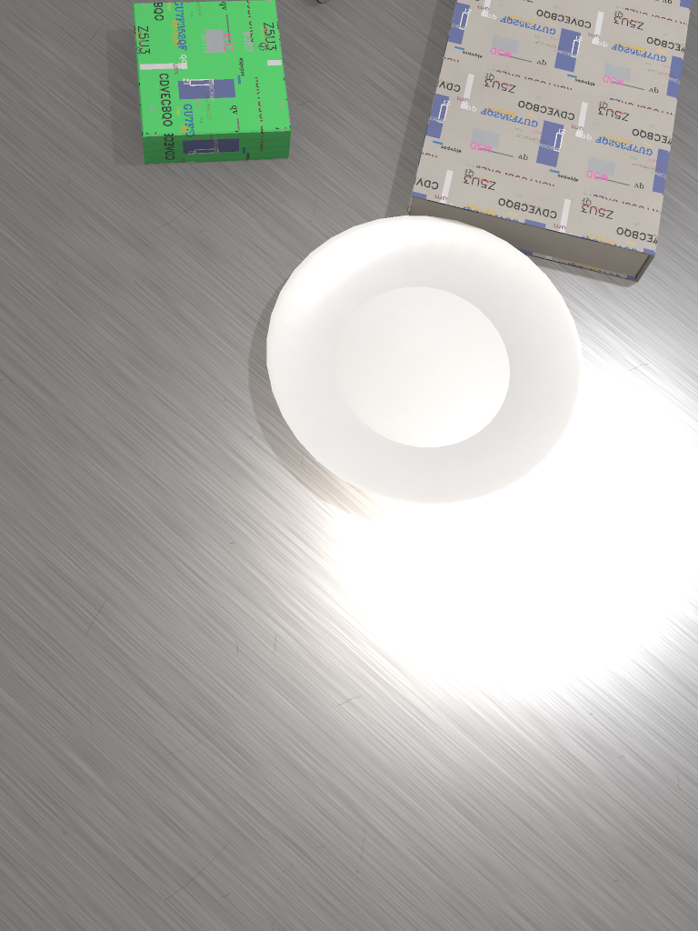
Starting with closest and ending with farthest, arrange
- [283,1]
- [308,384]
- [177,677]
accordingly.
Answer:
[177,677], [308,384], [283,1]

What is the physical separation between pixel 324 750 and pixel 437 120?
324 mm

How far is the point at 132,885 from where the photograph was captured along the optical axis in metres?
0.515

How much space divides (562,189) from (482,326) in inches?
3.25

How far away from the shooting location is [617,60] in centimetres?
65.9

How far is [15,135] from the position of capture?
637 mm

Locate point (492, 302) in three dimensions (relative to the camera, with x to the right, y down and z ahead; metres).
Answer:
(0.073, -0.083, 0.622)

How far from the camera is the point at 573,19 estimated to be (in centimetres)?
66.5

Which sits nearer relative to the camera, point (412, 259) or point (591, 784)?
point (591, 784)

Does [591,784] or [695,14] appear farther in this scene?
[695,14]

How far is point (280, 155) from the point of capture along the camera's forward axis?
25.38 inches

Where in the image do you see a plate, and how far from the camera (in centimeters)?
[424,361], 61.0 centimeters

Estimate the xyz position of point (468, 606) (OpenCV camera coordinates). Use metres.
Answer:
(0.056, 0.066, 0.573)

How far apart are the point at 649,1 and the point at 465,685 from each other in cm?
39.3

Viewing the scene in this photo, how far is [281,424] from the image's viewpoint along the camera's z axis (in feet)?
1.953

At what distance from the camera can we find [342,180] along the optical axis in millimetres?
647

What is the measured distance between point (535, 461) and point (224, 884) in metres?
0.239

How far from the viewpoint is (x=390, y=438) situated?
23.38 inches
